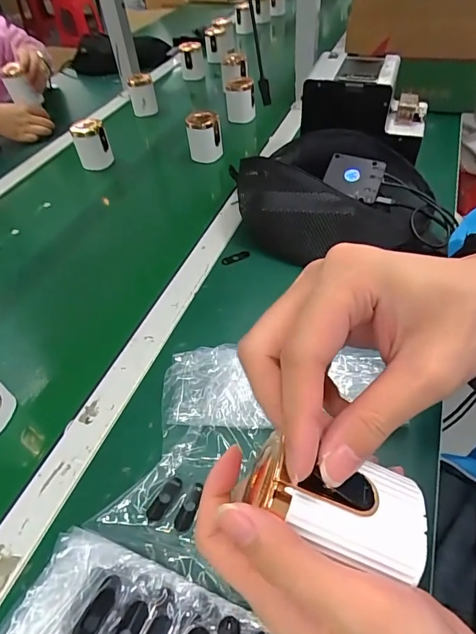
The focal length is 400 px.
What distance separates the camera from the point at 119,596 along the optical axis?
275 millimetres

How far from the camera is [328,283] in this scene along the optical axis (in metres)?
0.169

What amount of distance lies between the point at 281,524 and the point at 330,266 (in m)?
0.108

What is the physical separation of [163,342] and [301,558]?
33.9cm

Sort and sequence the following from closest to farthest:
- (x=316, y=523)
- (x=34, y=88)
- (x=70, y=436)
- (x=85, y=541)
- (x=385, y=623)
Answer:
1. (x=385, y=623)
2. (x=316, y=523)
3. (x=85, y=541)
4. (x=70, y=436)
5. (x=34, y=88)

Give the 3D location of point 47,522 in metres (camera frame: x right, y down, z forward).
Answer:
(-0.161, 0.175, 0.343)

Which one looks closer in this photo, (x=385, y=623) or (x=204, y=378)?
(x=385, y=623)

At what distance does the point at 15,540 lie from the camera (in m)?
0.336

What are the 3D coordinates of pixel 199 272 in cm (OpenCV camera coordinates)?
(-5.3, -6.1, 55.6)

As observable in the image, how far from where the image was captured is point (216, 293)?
1.706 feet

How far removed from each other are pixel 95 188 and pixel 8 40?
607 millimetres

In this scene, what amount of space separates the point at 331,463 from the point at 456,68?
2.831ft

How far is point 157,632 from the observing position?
26.0cm

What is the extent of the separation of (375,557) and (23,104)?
3.331ft

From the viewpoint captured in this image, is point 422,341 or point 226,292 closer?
point 422,341

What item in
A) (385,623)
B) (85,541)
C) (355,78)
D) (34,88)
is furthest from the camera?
(34,88)

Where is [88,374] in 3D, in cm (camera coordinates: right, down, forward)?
(-25.2, 9.8, 68.3)

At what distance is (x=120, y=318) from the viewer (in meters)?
0.763

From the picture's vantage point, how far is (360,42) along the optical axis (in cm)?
71.5

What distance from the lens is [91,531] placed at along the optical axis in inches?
12.53

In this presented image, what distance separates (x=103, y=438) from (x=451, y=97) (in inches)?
33.75

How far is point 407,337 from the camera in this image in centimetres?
17.3

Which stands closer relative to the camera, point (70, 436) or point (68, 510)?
point (68, 510)
